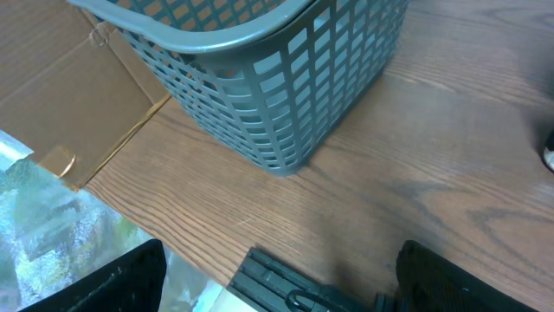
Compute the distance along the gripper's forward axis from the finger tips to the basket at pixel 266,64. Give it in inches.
Around 6.8 in forward.
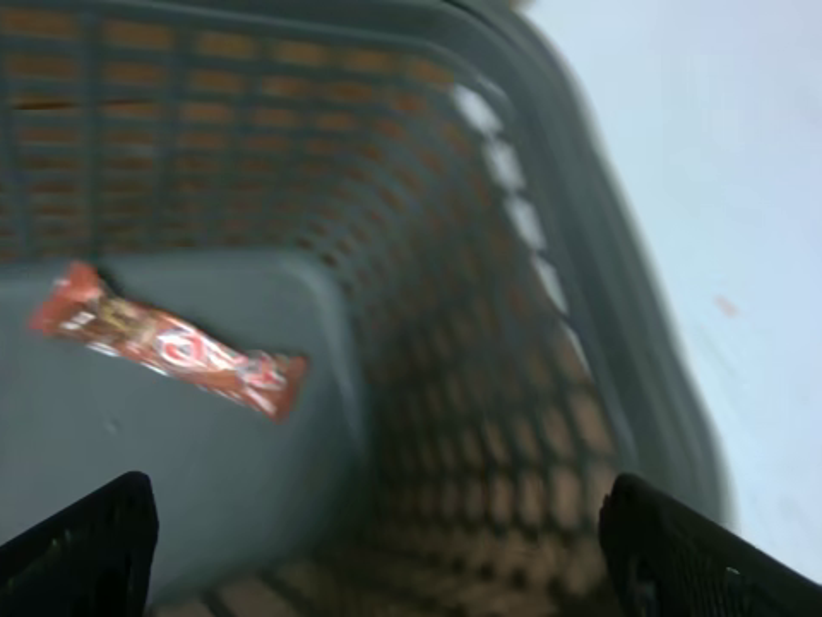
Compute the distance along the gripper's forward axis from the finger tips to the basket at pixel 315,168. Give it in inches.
Around 11.0 in forward.
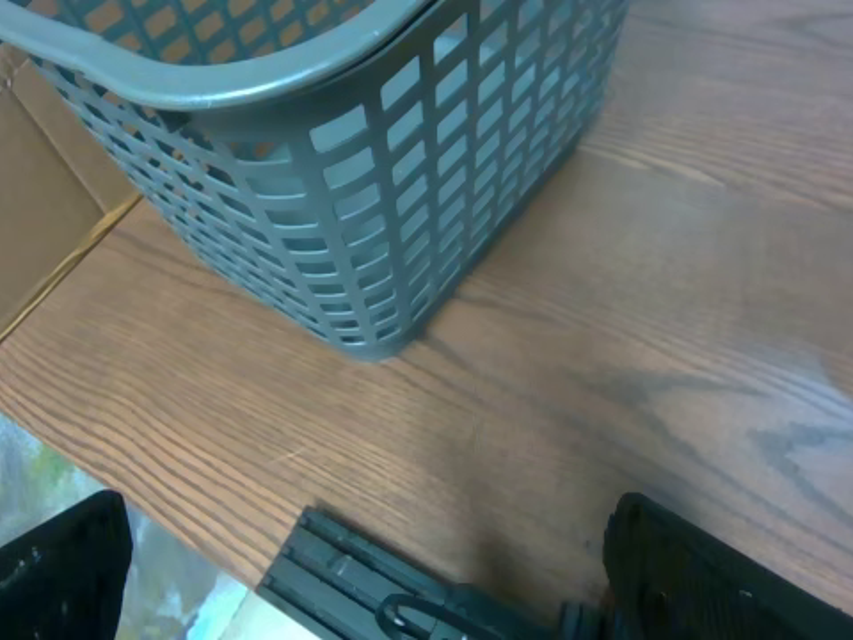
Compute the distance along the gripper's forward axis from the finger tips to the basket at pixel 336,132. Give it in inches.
Around 6.8 in forward.
